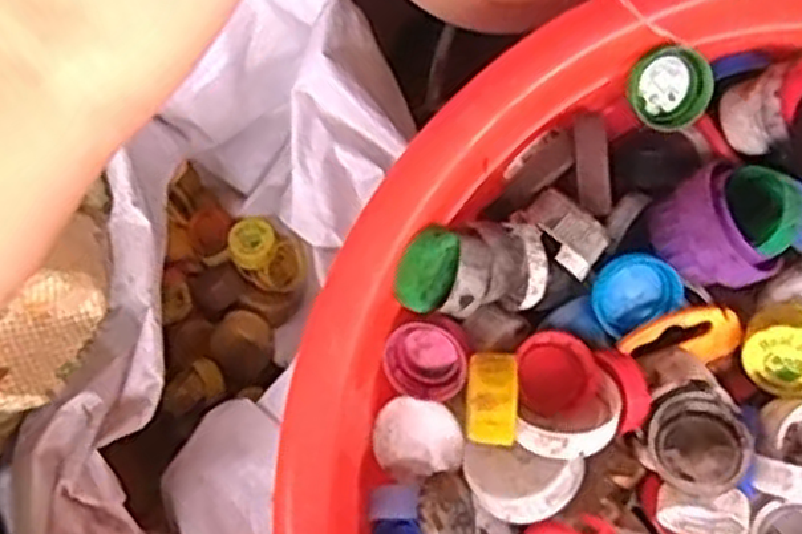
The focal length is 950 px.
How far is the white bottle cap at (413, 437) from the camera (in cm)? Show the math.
Opposite edges: (372, 438), (464, 438)
Physical span ≈ 3.4 cm
Span in pixels = 464 - 372 = 92 px
Distance = focal length * physical span / span in pixels = 950 * 3.4 / 92 = 35.1 cm
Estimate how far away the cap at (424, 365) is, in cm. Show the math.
Opposite edges: (381, 360), (467, 360)
Physical span ≈ 3.1 cm
Span in pixels = 467 - 381 = 86 px
Distance = focal length * physical span / span in pixels = 950 * 3.1 / 86 = 34.2 cm
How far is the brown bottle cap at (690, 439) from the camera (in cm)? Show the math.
Opposite edges: (696, 380), (697, 497)
Physical span ≈ 4.0 cm
Span in pixels = sqrt((697 - 696)^2 + (497 - 380)^2) = 117 px
Distance = focal length * physical span / span in pixels = 950 * 4.0 / 117 = 32.5 cm
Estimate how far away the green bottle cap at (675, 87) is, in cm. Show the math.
Opposite edges: (626, 85), (715, 85)
Physical span ≈ 3.3 cm
Span in pixels = 715 - 626 = 89 px
Distance = focal length * physical span / span in pixels = 950 * 3.3 / 89 = 35.2 cm
